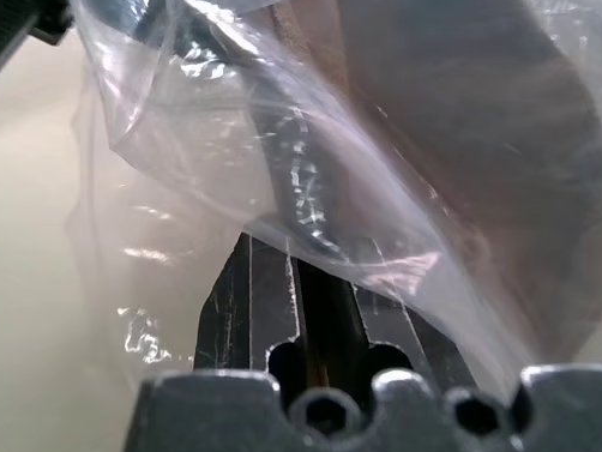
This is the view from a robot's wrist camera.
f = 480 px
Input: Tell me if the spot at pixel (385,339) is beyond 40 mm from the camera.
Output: yes
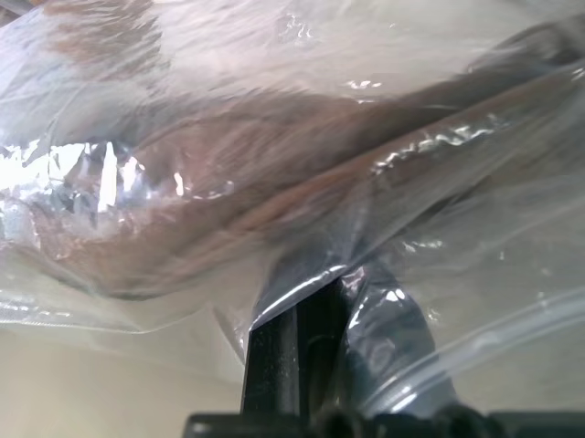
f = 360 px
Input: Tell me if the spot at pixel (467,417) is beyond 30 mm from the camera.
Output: yes
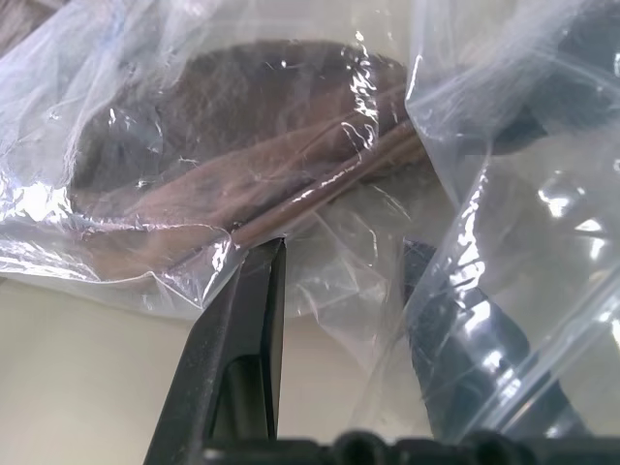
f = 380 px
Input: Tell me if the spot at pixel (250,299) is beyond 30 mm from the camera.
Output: yes
